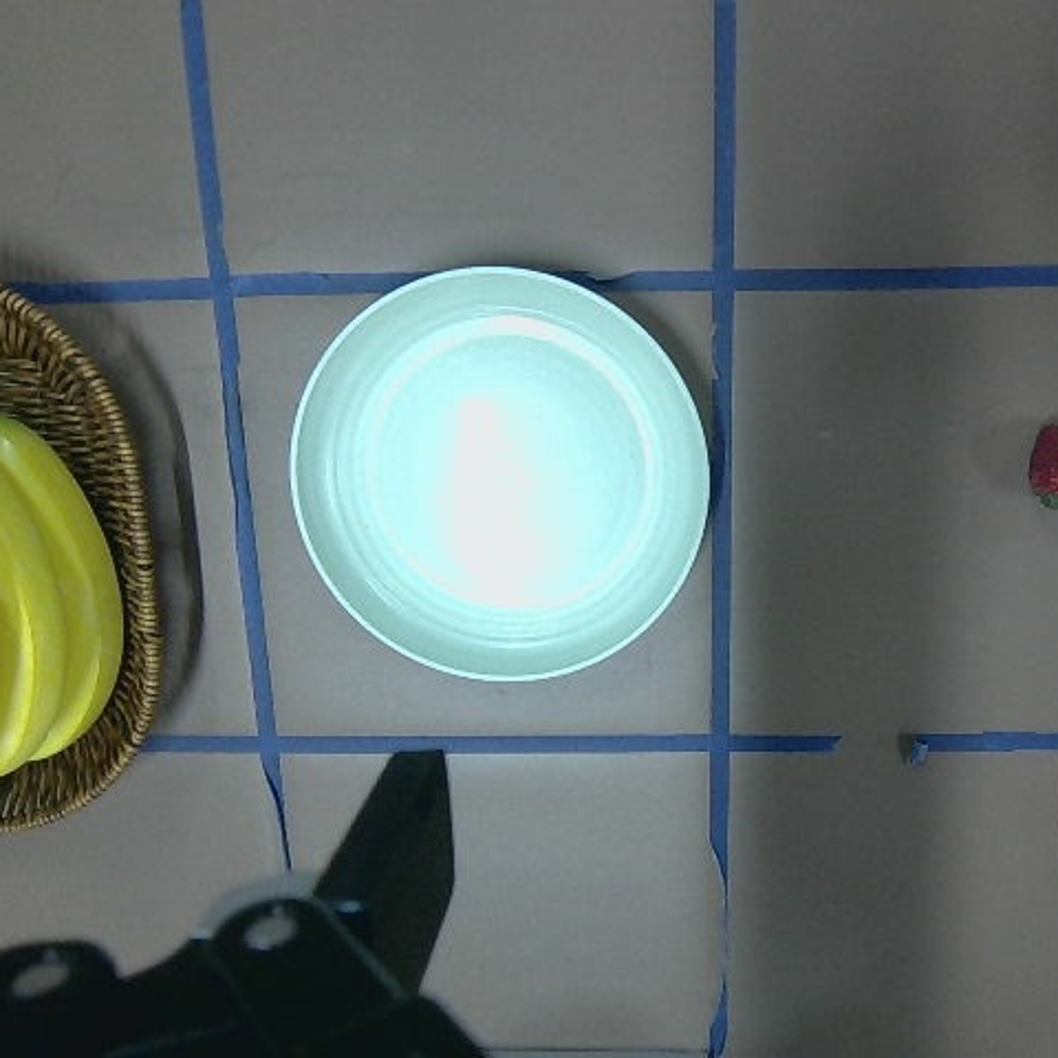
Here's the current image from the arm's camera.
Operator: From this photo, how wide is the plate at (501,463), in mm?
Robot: roughly 196 millimeters
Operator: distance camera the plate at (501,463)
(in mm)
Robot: Approximately 497 millimeters.
